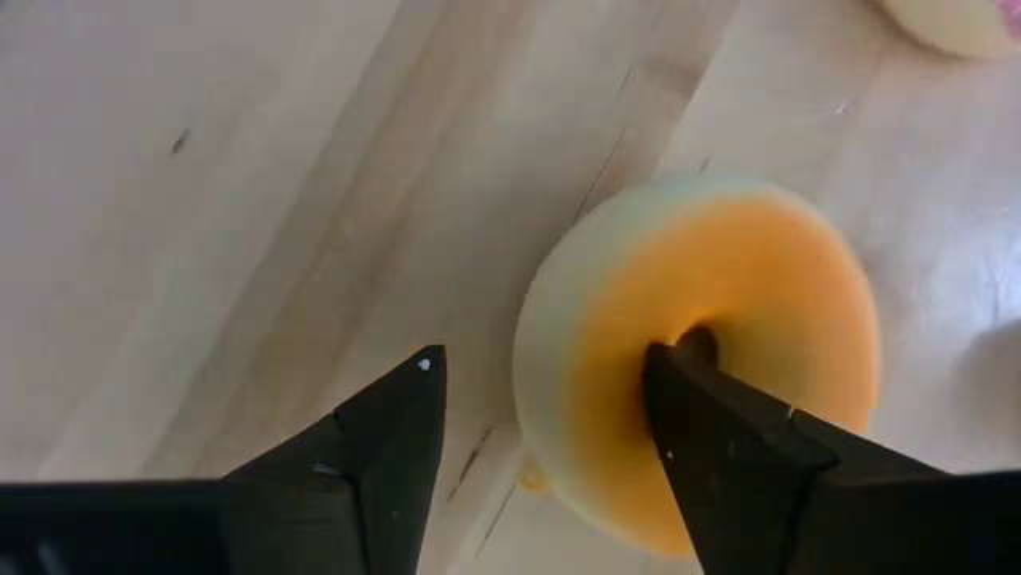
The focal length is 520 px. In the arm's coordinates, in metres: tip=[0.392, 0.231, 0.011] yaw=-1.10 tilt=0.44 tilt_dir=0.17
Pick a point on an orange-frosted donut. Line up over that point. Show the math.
Orange-frosted donut: pixel (718, 344)
Where the gripper would land: (557, 374)
Gap right in the image ≈ 0.036 m
Gap up in the image ≈ 0.006 m
Image right, in the arm's axes = (cos(yaw), sin(yaw)) = (cos(-1.10), sin(-1.10)) = (0.454, -0.891)
Image up, in the arm's axes = (-sin(yaw), cos(yaw)) = (0.891, 0.454)
Move = gap right × image right + gap up × image up = 0.036 × (0.454, -0.891) + 0.006 × (0.891, 0.454) = (0.022, -0.029) m
Target = tip + move = (0.392, 0.231) + (0.022, -0.029) = (0.414, 0.202) m
Distance to move = √(0.022² + (-0.029)²) = 0.036 m
Lined up before the move (within 0.02 m)? 0.036 ≥ 0.02, so no
